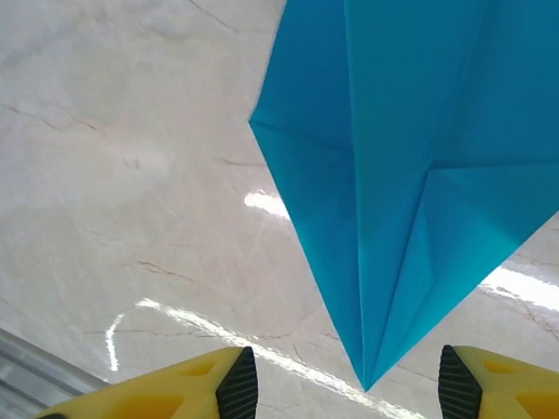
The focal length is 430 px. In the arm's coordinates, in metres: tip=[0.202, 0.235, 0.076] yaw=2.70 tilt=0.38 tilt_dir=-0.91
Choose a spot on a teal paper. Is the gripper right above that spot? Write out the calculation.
Teal paper: at (433, 115)
Where the gripper would land: (401, 266)
Offset right in the picture ~ 0.009 m
Offset up in the picture ~ 0.049 m
Picture right, in the arm's axes = (cos(yaw), sin(yaw)) = (cos(2.70), sin(2.70)) = (-0.904, 0.427)
Picture up, in the arm's axes = (-sin(yaw), cos(yaw)) = (-0.427, -0.904)
Move = offset right * picture right + offset up * picture up = 0.009 * (-0.904, 0.427) + 0.049 * (-0.427, -0.904) = (-0.029, -0.040) m
Goal = tip + move = (0.202, 0.235) + (-0.029, -0.040) = (0.173, 0.195) m
Distance to move = sqrt((-0.029)**2 + (-0.040)**2) = 0.049 m
Lined up (within 0.02 m)? 0.049 >= 0.02, so no
